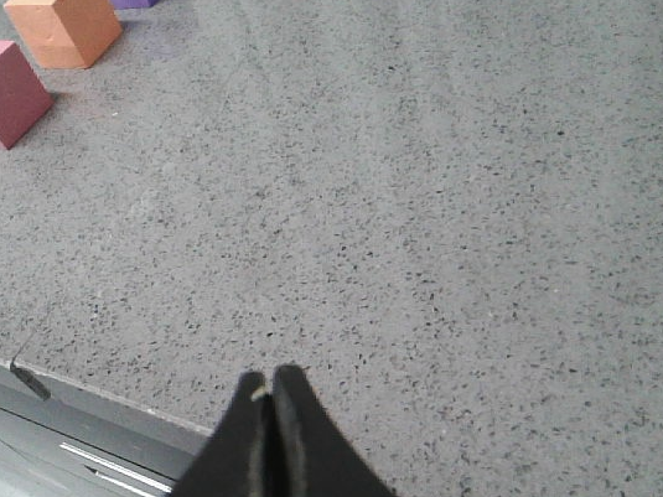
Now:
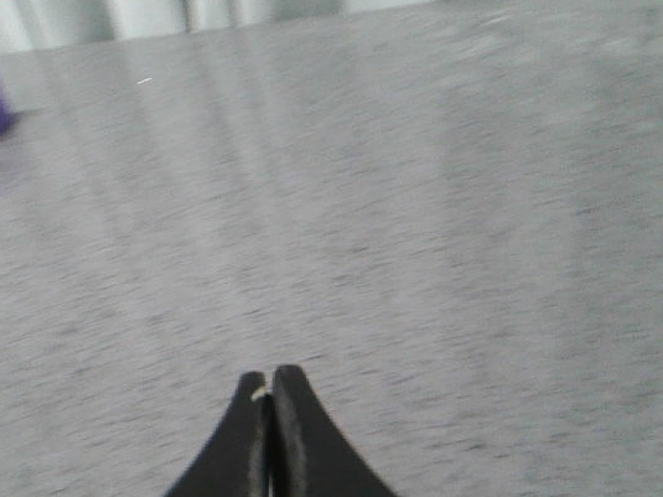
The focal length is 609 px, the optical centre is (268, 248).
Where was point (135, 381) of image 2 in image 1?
[326, 246]
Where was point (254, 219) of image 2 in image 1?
[439, 93]
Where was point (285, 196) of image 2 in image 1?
[474, 68]
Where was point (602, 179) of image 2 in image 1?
out of view
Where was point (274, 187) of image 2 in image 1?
[461, 58]
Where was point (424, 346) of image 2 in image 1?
[628, 239]
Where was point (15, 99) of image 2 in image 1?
out of view
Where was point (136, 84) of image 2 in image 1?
out of view
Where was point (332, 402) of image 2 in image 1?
[525, 284]
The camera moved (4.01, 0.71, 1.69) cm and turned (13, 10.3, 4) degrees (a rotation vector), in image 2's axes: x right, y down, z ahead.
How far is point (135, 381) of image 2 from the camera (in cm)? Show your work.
Same point in image 1: (326, 246)
Lens distortion: small
Without the rotation = (326, 246) rotated by (-13, -10.3, -4) degrees = (221, 386)
Disparity in x = 221 − 135 = 86 px
Pixels from centre = 221 − 268 = -47 px
Depth = (focal length × move right − pixels from centre × move ahead) / disparity = (609 × 4.01 − (-47) × 1.69) / 86 = (2442.09 − (-79.43)) / 86 = 2521.52 / 86 = 29.3 cm
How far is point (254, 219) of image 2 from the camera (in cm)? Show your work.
Same point in image 1: (439, 93)
Lens distortion: small
Without the rotation = (439, 93) rotated by (-13, -10.3, -4) degrees = (316, 230)
Disparity in x = 316 − 254 = 62 px
Pixels from centre = 316 − 268 = 48 px
Depth = (focal length × move right − pixels from centre × move ahead) / disparity = (609 × 4.01 − 48 × 1.69) / 62 = (2442.09 − 81.12) / 62 = 2360.97 / 62 = 38.1 cm
